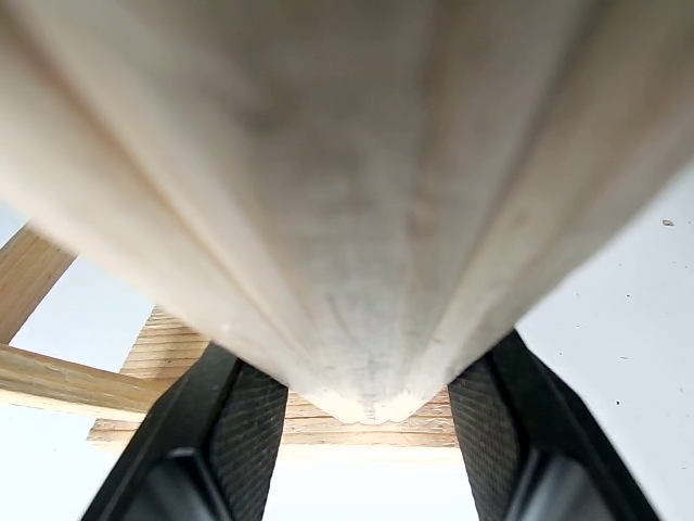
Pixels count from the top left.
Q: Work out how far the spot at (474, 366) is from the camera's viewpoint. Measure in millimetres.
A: 69 millimetres
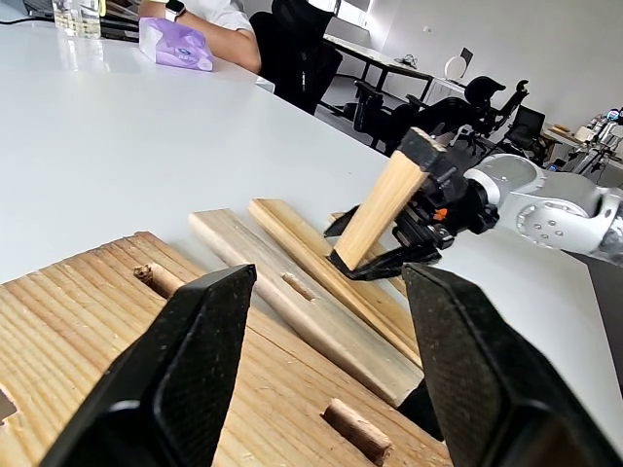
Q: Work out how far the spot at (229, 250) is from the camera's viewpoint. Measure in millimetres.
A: 220 millimetres
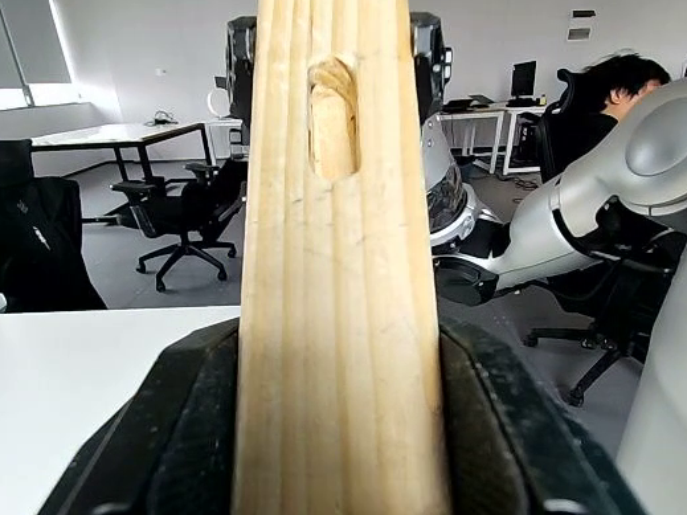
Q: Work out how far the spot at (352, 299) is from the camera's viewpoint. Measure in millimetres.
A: 78 millimetres
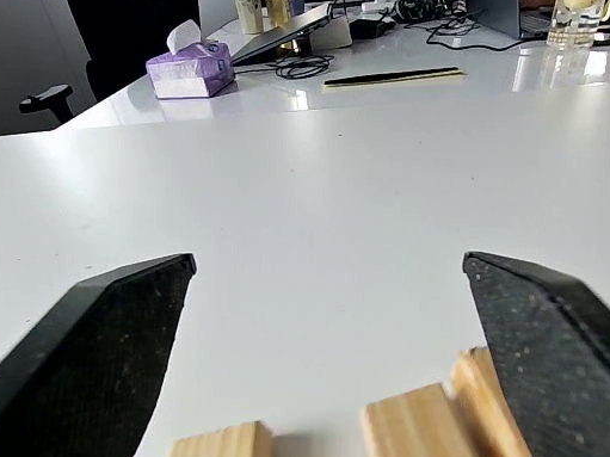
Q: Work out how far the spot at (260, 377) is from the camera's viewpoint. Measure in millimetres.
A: 184 millimetres
